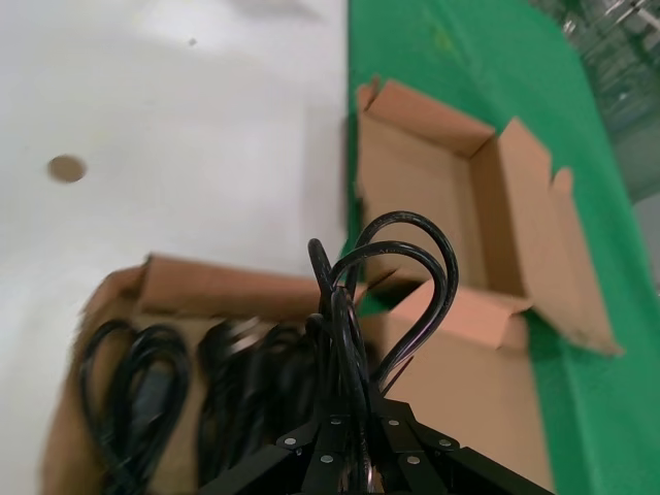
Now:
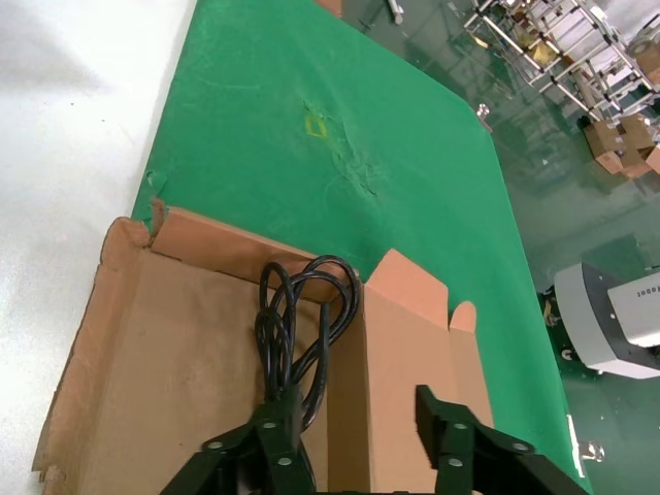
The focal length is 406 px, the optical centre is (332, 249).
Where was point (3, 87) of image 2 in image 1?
[267, 17]
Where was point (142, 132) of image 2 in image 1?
[341, 44]
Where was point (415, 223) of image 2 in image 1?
[520, 114]
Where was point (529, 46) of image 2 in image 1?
out of view
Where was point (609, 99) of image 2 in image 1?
out of view
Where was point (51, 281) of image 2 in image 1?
[320, 127]
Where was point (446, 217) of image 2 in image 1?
[543, 112]
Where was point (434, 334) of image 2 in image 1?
[543, 188]
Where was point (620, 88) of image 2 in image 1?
out of view
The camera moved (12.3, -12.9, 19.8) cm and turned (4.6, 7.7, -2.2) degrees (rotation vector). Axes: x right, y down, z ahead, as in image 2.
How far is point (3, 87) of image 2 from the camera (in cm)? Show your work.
In image 1: (267, 17)
Lens distortion: small
Corrected for the turn = (267, 17) rotated by (-4.6, -7.7, 2.2) degrees = (222, 49)
Shift in x = 222 − 3 = 219 px
Pixels from centre = 222 − 332 = -110 px
Depth = (focal length × move right − pixels from centre × move ahead) ÷ shift = (406 × 12.3 − (-110) × 19.8) ÷ 219 = (4993.8 − (-2178)) ÷ 219 = 7171.8 ÷ 219 = 32.7 cm
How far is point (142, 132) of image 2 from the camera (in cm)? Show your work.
In image 1: (341, 44)
Lens distortion: small
Corrected for the turn = (341, 44) rotated by (-4.6, -7.7, 2.2) degrees = (294, 82)
Shift in x = 294 − 142 = 152 px
Pixels from centre = 294 − 332 = -38 px
Depth = (focal length × move right − pixels from centre × move ahead) ÷ shift = (406 × 12.3 − (-38) × 19.8) ÷ 152 = (4993.8 − (-752.4)) ÷ 152 = 5746.2 ÷ 152 = 37.8 cm
